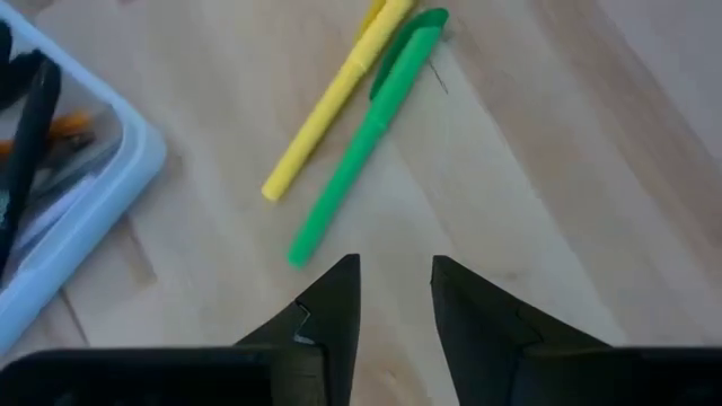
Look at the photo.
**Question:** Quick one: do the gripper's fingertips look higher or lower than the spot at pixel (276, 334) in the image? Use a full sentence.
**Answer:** The gripper's fingertips are higher in the image.

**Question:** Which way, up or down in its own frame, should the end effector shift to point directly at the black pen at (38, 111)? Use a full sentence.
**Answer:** In gripper coordinates, pointing straight at the black pen at (38, 111) requires the gripper to move up.

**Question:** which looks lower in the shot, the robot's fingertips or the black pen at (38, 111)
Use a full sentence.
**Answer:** The robot's fingertips are lower in the shot.

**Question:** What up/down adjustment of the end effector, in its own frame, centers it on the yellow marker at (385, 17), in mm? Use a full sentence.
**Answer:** The up/down move of the end effector in its own frame that lines it up with the yellow marker at (385, 17) is 83 millimeters up.

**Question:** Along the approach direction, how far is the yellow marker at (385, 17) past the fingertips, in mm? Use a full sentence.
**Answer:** The forward distance from the fingertips along the gripper's pointing direction to the yellow marker at (385, 17) is 110 millimeters.

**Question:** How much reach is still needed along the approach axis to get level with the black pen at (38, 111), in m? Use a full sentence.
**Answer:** The approach-axis offset between the TCP and the black pen at (38, 111) is 0.079 meters.

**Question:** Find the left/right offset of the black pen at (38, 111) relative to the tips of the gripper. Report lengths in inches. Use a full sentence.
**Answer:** The horizontal offset in the image from the tool tip to the black pen at (38, 111) is 6.5 inches left.

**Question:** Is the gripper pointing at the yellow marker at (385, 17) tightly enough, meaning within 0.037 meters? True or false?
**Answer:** False.

